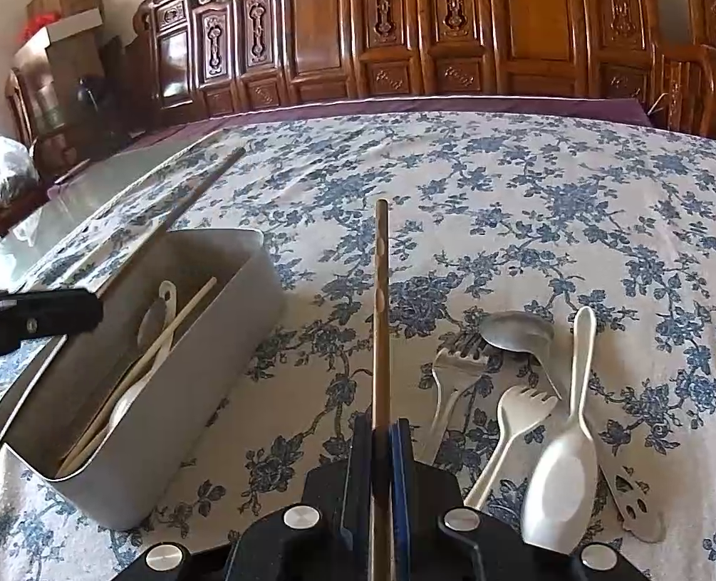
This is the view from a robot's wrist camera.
**Please tell me the depth of the spot at pixel (222,514) as seen from the camera. Answer in a sentence.**
The distance between the camera and the spot at pixel (222,514) comes out to 18.9 centimetres.

**Estimate the camera's range to the spot at pixel (347,340). Answer in a sentence.**
In this image, the depth of the spot at pixel (347,340) is roughly 27.2 centimetres.

**Tell me how far into the scene the spot at pixel (692,93) sits, measured from the camera. Answer in a sentence.**
From where the picture was taken, the spot at pixel (692,93) is about 58.7 centimetres away.

**Need depth of the spot at pixel (561,196) from the camera. Answer in a sentence.**
The range from the camera to the spot at pixel (561,196) is 37.3 centimetres.

